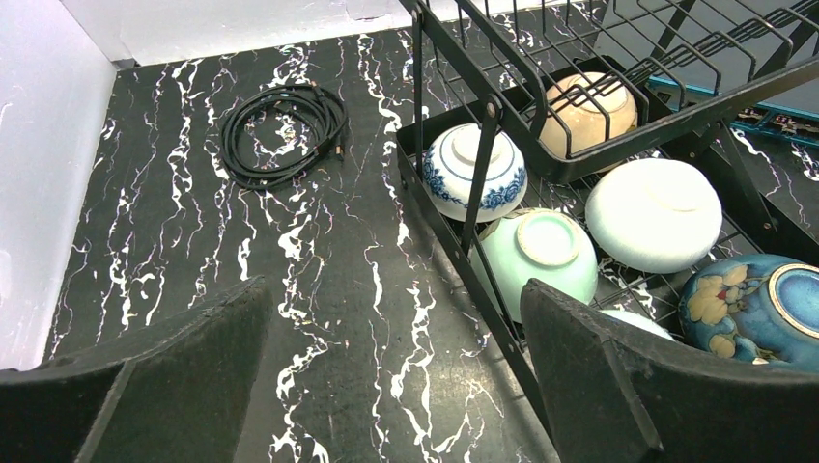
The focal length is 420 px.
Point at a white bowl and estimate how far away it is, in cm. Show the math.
Position in the image: (652, 206)
Endpoints: (654, 158), (654, 272)
Span in pixels = 272 − 158 = 114 px
Physical span ≈ 10.7 cm
Distance from the camera = focal length × physical span / span in pixels = 420 × 10.7 / 114 = 39.4 cm
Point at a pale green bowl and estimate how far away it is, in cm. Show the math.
Position in the image: (536, 241)
Endpoints: (494, 277), (591, 242)
Span in pixels = √((591 − 494)² + (277 − 242)²) = 103 px
Physical span ≈ 9.3 cm
Distance from the camera = focal length × physical span / span in pixels = 420 × 9.3 / 103 = 37.9 cm
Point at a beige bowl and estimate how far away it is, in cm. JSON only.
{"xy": [581, 116], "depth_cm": 42.1}
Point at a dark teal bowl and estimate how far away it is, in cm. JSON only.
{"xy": [748, 304], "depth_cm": 32.1}
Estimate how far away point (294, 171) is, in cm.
50.3
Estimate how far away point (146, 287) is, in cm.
44.9
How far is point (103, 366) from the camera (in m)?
0.070
